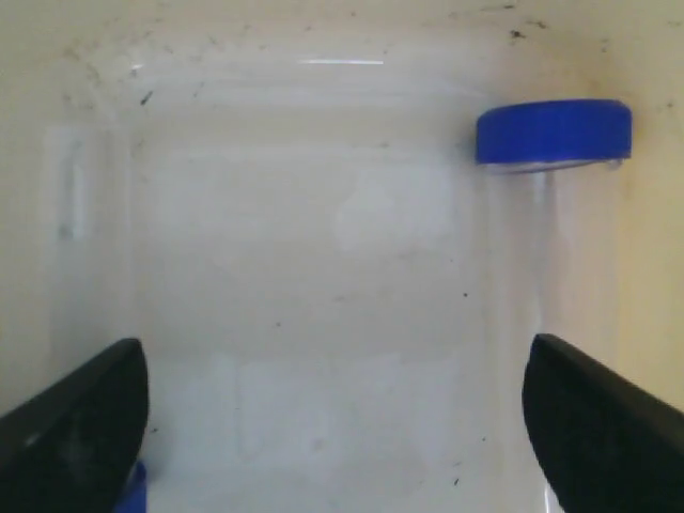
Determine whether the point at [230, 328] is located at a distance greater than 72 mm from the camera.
Yes
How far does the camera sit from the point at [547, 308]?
I'd say 149 mm.
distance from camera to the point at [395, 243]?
143 mm, roughly.
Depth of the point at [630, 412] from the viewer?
I'd estimate 86 mm.
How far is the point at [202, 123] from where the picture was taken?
It's about 137 mm away.
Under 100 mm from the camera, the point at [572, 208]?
No
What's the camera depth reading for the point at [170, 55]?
It's about 134 mm away.
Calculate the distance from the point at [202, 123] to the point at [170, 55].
approx 18 mm
